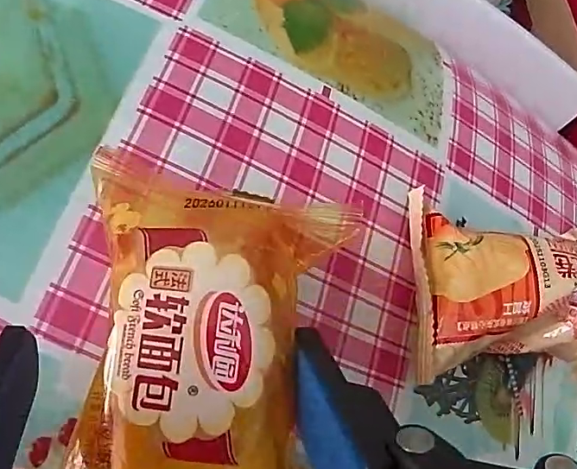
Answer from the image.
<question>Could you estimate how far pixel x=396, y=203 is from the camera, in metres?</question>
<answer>0.210m</answer>
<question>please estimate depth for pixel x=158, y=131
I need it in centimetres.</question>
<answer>17.3cm</answer>
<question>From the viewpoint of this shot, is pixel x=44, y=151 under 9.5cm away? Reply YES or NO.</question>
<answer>NO</answer>
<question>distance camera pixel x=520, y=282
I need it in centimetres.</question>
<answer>17.9cm</answer>
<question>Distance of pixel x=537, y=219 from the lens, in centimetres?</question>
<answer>24.8cm</answer>
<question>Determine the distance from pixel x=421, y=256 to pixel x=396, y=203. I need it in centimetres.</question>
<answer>3.2cm</answer>
